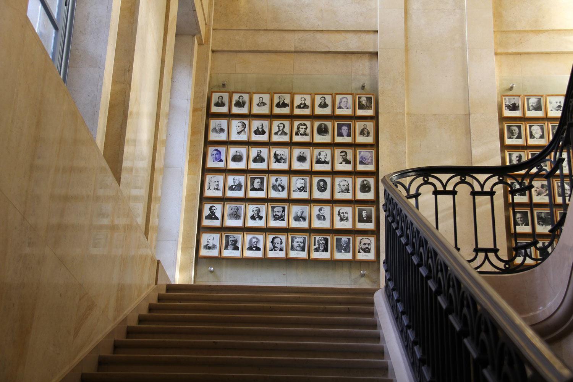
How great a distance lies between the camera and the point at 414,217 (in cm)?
346

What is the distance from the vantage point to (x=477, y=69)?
9.66 m

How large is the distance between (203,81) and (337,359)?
6758mm

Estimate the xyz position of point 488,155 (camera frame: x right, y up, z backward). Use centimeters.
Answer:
(354, 63, -927)

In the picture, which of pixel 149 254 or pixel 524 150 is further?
pixel 524 150

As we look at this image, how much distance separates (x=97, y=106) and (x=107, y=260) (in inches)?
70.2

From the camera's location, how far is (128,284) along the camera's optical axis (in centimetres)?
529

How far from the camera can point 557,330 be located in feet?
13.3

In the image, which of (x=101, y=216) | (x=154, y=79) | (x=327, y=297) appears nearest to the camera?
(x=101, y=216)

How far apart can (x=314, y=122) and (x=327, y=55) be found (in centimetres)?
141

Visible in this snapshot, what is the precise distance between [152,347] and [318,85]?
21.3ft

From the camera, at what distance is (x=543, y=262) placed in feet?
15.2

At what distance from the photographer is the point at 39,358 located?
3459mm

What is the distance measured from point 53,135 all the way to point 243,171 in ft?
19.5

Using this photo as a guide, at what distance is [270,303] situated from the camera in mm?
5840

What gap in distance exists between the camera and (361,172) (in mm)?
9531

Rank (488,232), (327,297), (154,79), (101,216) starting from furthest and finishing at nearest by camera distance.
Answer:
(488,232)
(154,79)
(327,297)
(101,216)

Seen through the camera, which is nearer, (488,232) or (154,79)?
(154,79)

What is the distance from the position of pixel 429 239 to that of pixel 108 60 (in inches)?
167

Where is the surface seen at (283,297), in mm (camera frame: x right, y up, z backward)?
(-32, -1179, -5844)

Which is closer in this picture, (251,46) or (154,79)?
(154,79)

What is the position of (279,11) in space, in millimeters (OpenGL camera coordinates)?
(-130, 3475, -10219)

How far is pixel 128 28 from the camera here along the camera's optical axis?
619 cm
